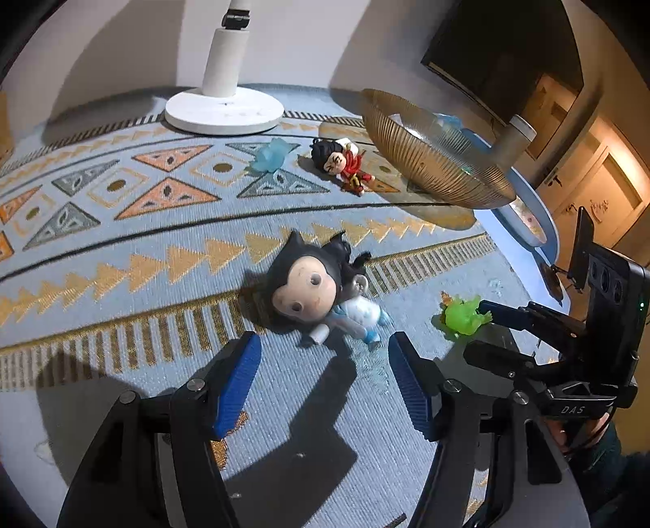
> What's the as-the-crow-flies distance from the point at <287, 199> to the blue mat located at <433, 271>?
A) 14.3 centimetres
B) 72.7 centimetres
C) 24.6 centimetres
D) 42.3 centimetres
A
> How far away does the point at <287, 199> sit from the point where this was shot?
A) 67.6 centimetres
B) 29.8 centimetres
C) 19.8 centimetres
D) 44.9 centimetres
C
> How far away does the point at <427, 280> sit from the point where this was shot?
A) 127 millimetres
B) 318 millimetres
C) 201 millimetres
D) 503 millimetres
C
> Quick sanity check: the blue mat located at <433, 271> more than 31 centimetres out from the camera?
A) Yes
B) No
B
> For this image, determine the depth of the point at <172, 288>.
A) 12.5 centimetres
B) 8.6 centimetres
A
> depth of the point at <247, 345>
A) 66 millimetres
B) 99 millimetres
B
